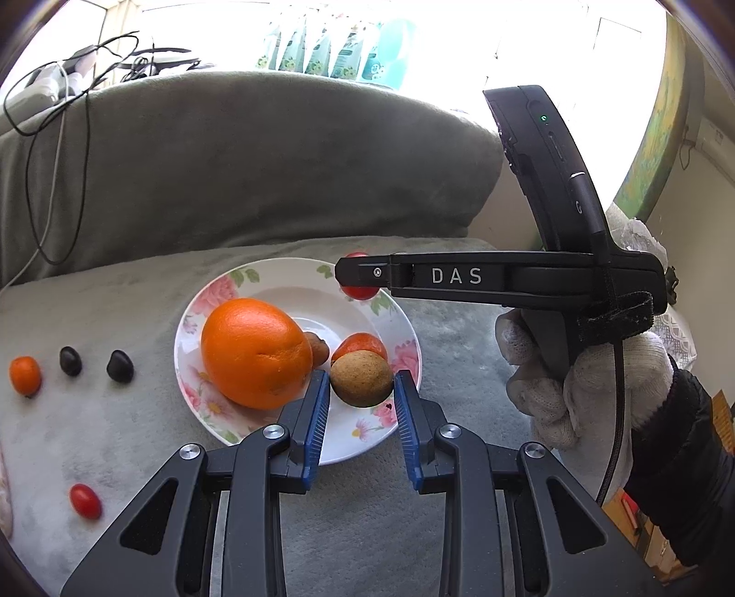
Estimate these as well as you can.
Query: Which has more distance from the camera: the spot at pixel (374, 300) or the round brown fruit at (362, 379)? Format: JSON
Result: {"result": "spot at pixel (374, 300)"}
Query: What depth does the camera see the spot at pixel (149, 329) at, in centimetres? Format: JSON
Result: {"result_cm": 18.8}
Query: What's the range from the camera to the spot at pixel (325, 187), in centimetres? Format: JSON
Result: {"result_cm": 31.3}
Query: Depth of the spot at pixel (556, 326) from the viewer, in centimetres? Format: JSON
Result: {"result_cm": 9.8}
